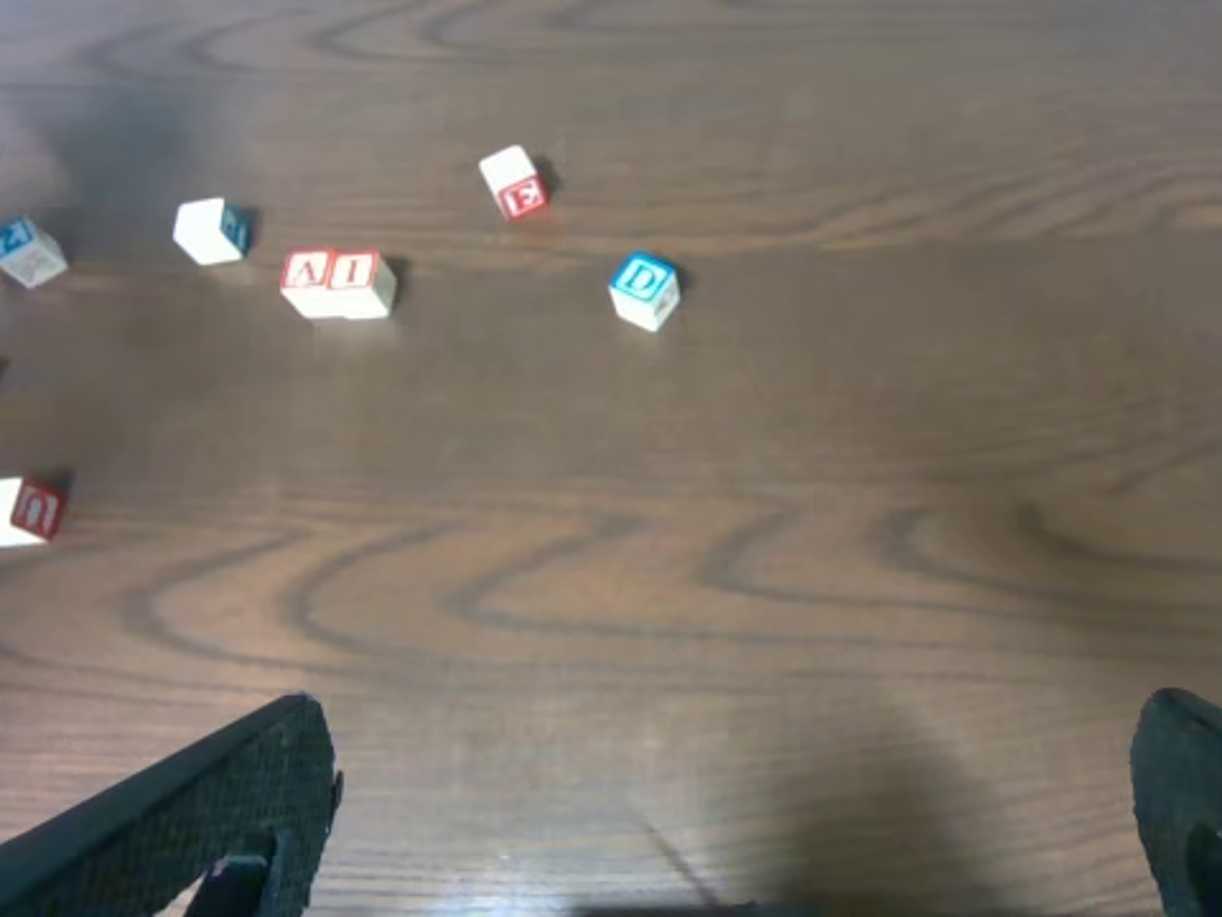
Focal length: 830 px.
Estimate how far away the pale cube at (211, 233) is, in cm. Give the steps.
Actual size ≈ 4.2 cm
Edge pixels: (211, 199), (211, 263)
Size in the image = 263 − 199 = 64 px
Depth = focal length × actual size ÷ size in the image = 830 × 4.2 ÷ 64 = 54.5 cm
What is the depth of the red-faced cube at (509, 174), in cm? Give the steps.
Actual size ≈ 4.3 cm
Edge pixels: (499, 152), (529, 213)
Size in the image = √((529 − 499)² + (213 − 152)²) = 68 px
Depth = focal length × actual size ÷ size in the image = 830 × 4.3 ÷ 68 = 52.5 cm
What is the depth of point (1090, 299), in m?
0.50
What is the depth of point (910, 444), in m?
0.47
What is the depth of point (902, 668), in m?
0.42
